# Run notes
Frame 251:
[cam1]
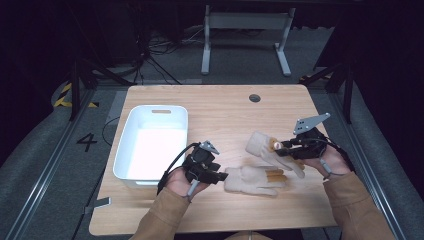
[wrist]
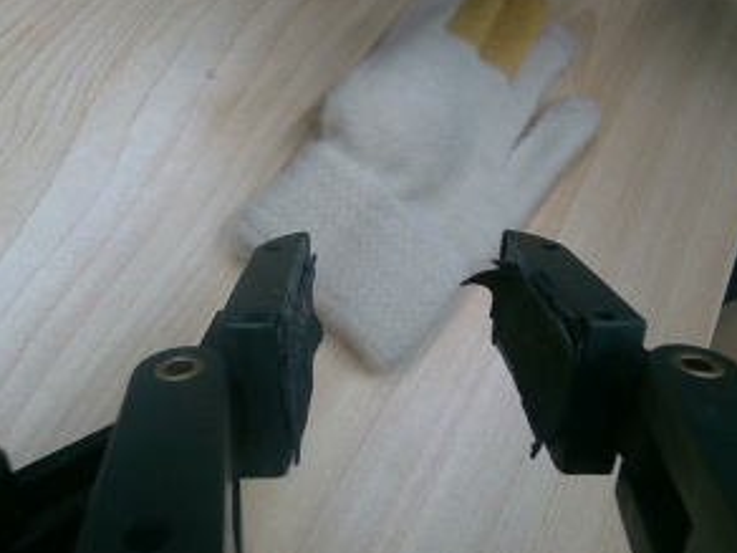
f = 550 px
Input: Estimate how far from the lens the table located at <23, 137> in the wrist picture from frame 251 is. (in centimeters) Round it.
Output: 19 cm from the camera.
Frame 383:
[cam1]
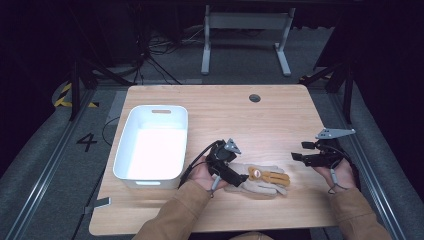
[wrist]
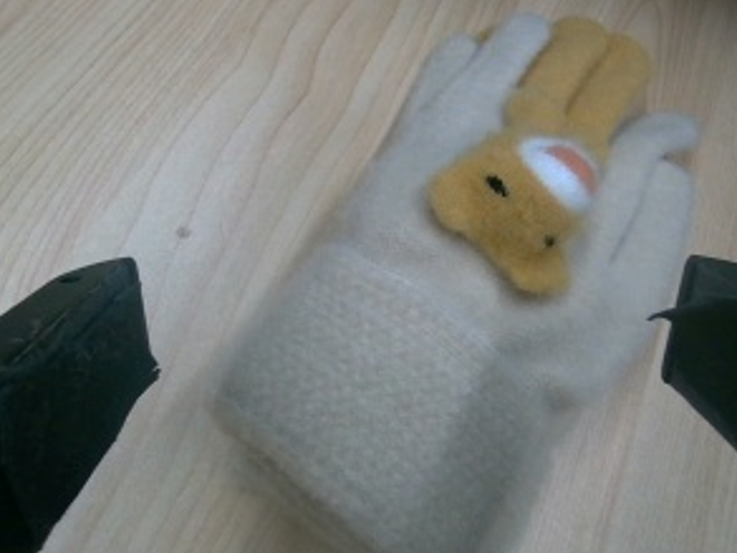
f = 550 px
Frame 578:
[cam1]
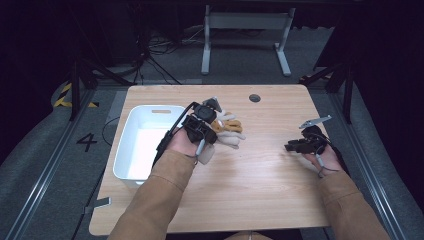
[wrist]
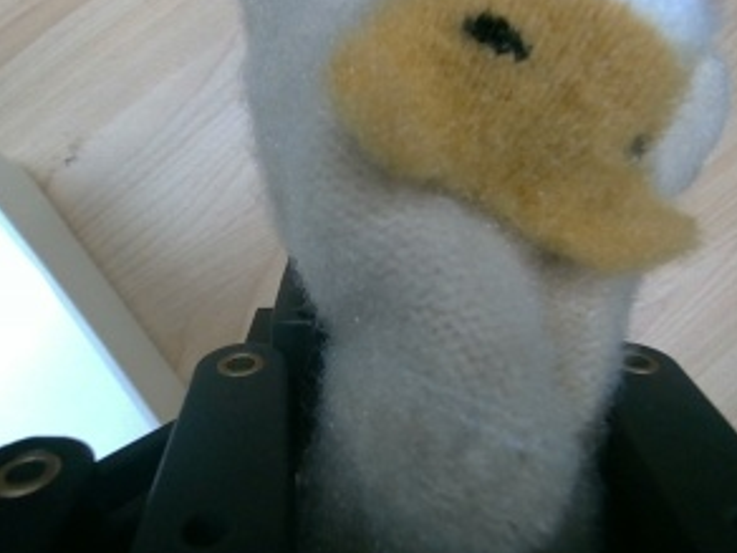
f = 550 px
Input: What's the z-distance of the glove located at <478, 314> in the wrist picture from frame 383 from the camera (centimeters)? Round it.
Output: Roughly 13 cm.
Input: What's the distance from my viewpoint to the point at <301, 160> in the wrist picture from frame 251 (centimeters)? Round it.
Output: 19 cm from the camera.
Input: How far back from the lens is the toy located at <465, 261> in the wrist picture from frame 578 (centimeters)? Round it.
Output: It's 6 cm away.
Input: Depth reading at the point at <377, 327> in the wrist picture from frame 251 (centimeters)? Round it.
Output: Somewhere near 18 cm.
